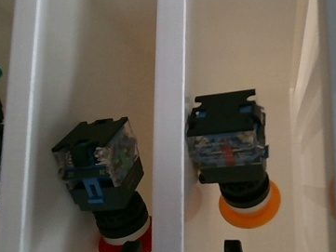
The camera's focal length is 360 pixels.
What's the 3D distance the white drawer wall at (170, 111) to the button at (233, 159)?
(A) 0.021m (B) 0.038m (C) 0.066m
(B)
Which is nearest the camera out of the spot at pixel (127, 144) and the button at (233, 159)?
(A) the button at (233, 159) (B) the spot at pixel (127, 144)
(A)
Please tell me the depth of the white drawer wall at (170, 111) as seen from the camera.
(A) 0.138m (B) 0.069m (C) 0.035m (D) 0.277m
(A)
